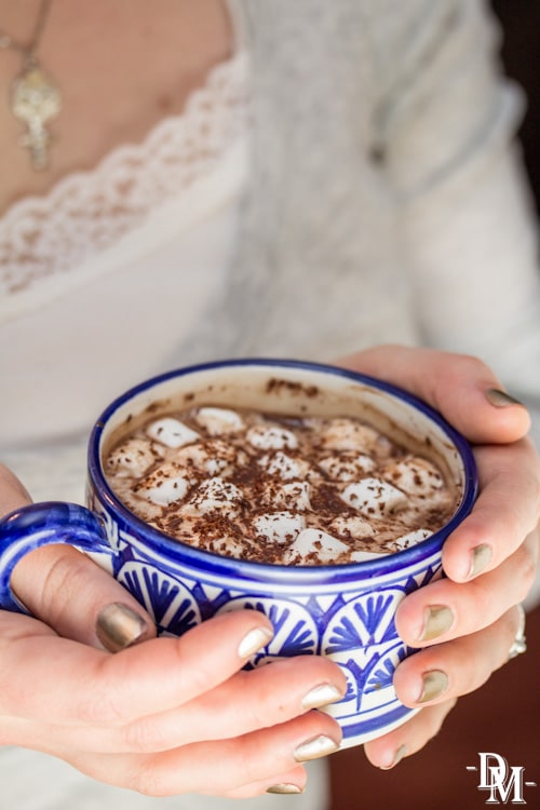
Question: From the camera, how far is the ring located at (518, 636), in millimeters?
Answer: About 399 millimeters

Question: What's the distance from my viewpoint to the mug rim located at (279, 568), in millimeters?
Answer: About 310 millimeters

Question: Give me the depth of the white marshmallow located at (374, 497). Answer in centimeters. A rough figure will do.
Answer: About 36 centimeters

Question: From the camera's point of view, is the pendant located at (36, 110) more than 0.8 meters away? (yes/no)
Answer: No

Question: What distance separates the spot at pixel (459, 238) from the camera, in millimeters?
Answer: About 635 millimeters

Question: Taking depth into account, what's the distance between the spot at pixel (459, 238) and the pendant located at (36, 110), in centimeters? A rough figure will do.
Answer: About 24 centimeters

